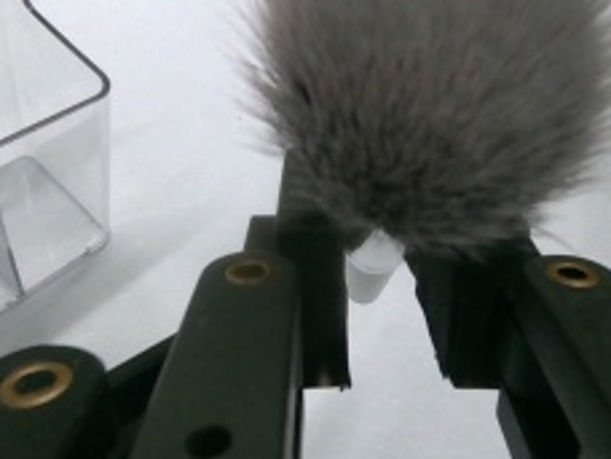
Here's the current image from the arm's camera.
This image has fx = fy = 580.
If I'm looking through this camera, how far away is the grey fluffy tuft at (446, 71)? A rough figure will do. around 8 centimetres
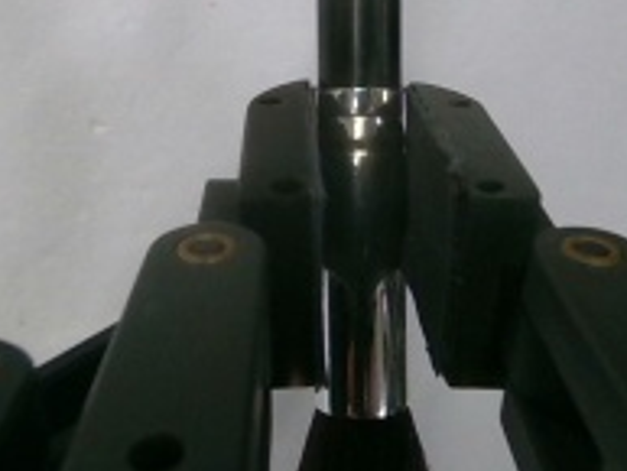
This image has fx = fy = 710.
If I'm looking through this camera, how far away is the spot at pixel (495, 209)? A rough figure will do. around 8 centimetres
